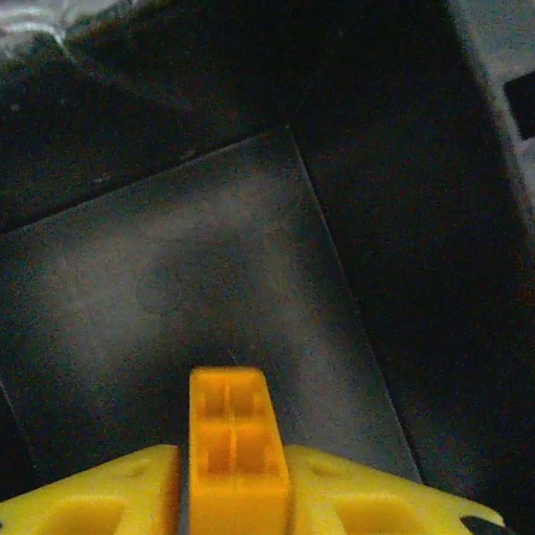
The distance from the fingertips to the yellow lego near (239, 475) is 18 millimeters.
